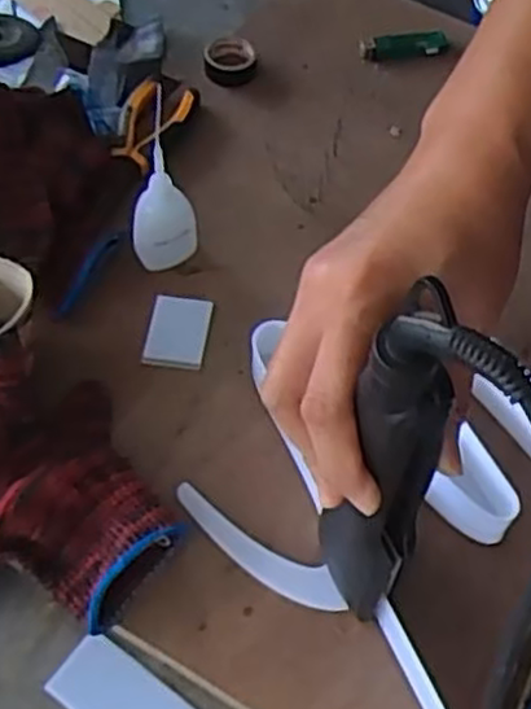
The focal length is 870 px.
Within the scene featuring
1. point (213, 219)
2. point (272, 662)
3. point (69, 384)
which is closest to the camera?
point (272, 662)

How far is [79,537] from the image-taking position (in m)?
0.511

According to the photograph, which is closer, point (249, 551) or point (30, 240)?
point (249, 551)

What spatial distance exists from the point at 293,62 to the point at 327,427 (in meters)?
0.507

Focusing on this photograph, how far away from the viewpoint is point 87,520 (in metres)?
0.514

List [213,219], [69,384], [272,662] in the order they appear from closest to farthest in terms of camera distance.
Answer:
[272,662], [69,384], [213,219]

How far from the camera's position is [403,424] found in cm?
30.1

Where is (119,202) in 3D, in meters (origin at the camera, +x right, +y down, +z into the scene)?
(-0.106, -0.112, 0.638)

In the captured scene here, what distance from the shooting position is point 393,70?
0.732 metres

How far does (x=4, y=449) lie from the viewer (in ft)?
1.708

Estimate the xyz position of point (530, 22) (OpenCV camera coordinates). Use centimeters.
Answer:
(10.8, -13.5, 33.5)

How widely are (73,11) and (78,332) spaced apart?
1.133 feet

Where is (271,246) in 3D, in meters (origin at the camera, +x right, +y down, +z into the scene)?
(0.005, -0.080, 0.641)

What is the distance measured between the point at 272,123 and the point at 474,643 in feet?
1.376

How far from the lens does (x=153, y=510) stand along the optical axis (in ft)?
1.679

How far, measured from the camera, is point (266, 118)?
707 mm

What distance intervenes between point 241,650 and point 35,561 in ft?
0.402

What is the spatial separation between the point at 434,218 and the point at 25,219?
0.359m

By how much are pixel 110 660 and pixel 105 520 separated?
7.4 centimetres

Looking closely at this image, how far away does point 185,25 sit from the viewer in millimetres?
787

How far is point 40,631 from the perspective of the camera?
521mm

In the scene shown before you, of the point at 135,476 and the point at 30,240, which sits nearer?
the point at 135,476

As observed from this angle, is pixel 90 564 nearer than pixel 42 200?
Yes
